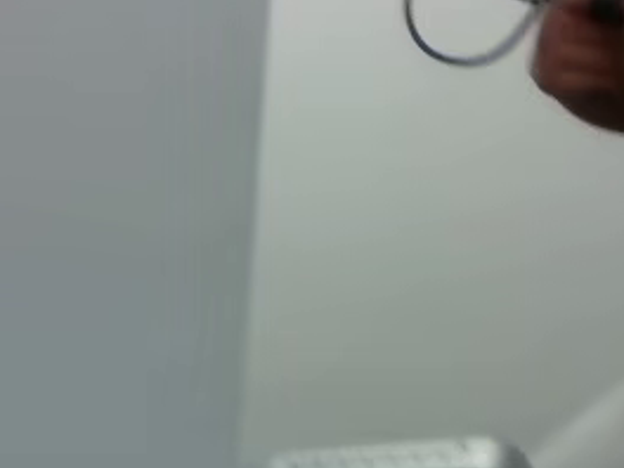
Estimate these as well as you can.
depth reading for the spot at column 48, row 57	0.858 m
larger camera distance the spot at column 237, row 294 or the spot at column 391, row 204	The spot at column 391, row 204
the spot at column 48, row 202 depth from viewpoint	0.857 m
